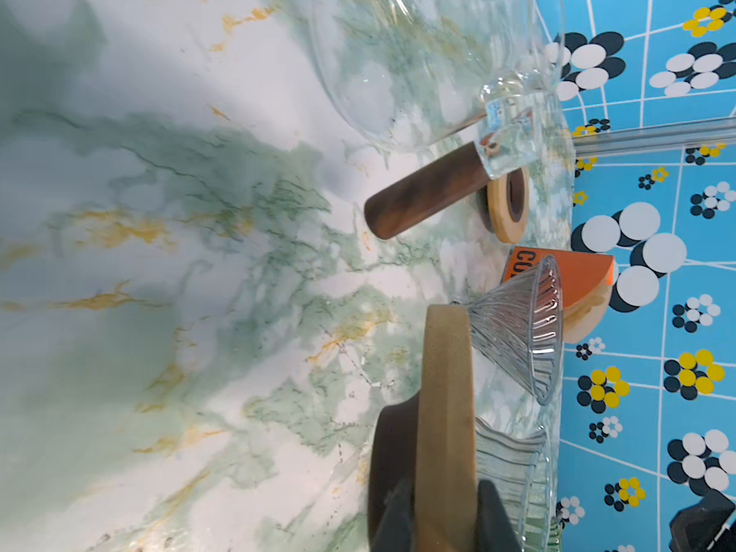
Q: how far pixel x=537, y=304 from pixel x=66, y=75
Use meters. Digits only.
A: 0.327
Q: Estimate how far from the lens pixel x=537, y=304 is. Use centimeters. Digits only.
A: 34.7
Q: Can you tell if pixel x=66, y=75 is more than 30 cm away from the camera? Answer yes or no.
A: No
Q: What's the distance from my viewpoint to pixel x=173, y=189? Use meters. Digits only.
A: 0.166
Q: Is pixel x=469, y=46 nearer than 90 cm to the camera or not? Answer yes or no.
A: Yes
